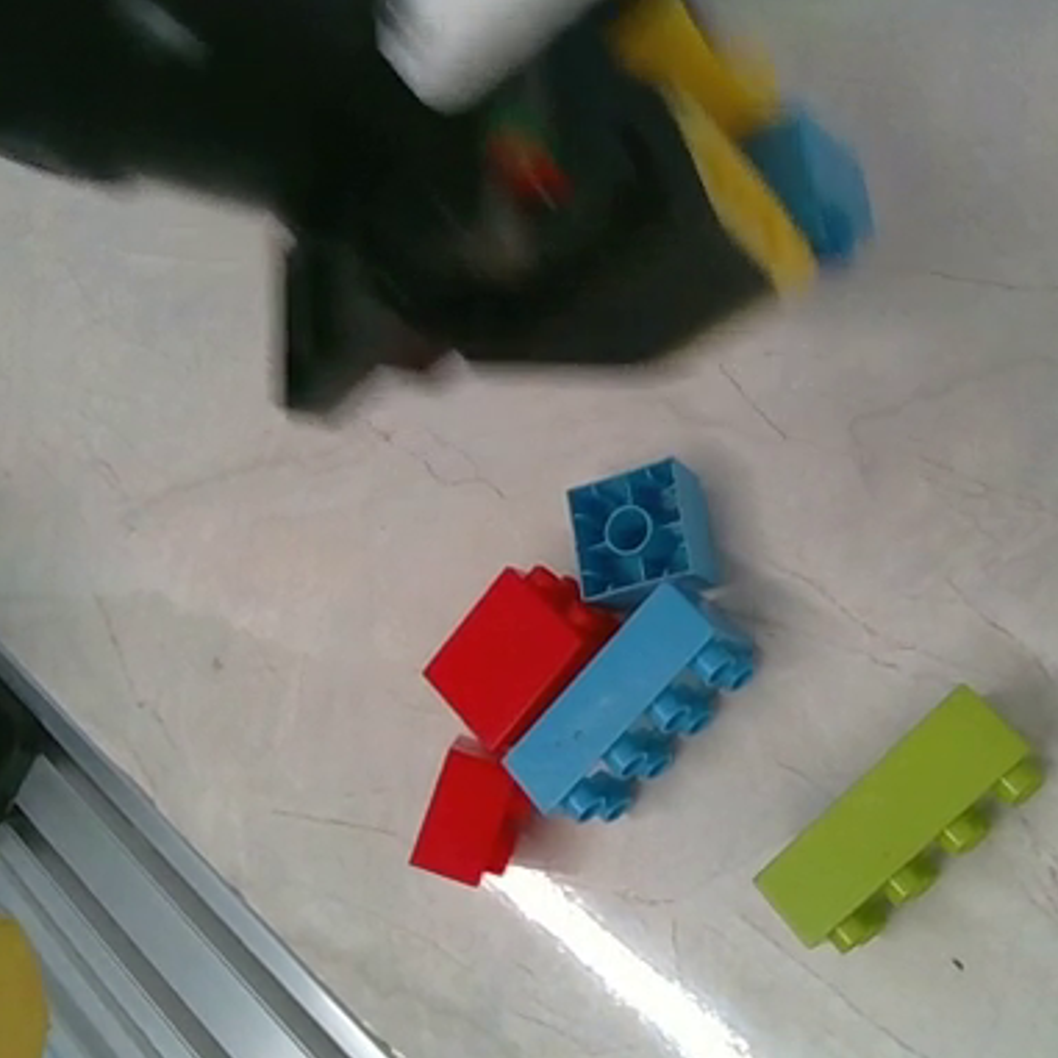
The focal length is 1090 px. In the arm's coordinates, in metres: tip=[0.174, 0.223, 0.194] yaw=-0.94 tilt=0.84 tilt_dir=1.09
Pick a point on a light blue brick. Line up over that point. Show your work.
Light blue brick: at (806, 165)
Spot straight below the gripper: (911, 899)
Error right in the picture ≈ 0.003 m
Error up in the picture ≈ 0.141 m
Picture right, in the arm's axes = (cos(yaw), sin(yaw)) = (cos(-0.94), sin(-0.94)) = (0.590, -0.808)
Picture up, in the arm's axes = (-sin(yaw), cos(yaw)) = (0.808, 0.590)
Move = error right * picture right + error up * picture up = 0.003 * (0.590, -0.808) + 0.141 * (0.808, 0.590) = (0.116, 0.081) m
Target = tip + move = (0.174, 0.223) + (0.116, 0.081) = (0.290, 0.304) m
Distance to move = sqrt(0.116^2 + 0.081^2) = 0.141 m
Lined up before moving (within 0.02 m)? 0.141 >= 0.02, so no
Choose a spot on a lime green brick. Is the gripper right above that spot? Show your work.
Lime green brick: at (862, 859)
Spot straight below the gripper: (911, 899)
Error right in the picture ≈ -0.009 m
Error up in the picture ≈ 0.009 m
Picture right, in the arm's axes = (cos(yaw), sin(yaw)) = (cos(-0.94), sin(-0.94)) = (0.590, -0.808)
Picture up, in the arm's axes = (-sin(yaw), cos(yaw)) = (0.808, 0.590)
Move = error right * picture right + error up * picture up = -0.009 * (0.590, -0.808) + 0.009 * (0.808, 0.590) = (0.002, 0.013) m
Target = tip + move = (0.174, 0.223) + (0.002, 0.013) = (0.176, 0.236) m
Distance to move = sqrt(0.002^2 + 0.013^2) = 0.013 m
Lined up (within 0.02 m)? 0.013 < 0.02, so yes
